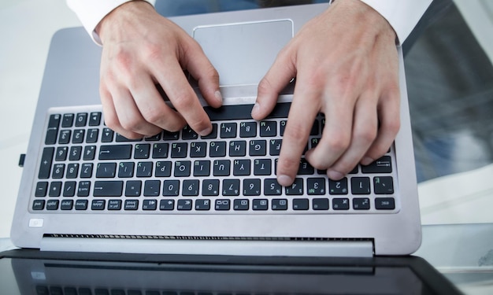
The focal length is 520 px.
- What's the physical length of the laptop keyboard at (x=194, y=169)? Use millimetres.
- around 345 mm
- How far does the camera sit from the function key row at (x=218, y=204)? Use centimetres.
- around 48.3 cm
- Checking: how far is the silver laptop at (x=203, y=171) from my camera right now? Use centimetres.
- around 49.5 cm
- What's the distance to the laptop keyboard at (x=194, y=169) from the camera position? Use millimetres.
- around 497 mm
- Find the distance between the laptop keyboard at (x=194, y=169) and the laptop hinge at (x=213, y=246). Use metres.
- around 0.075 m
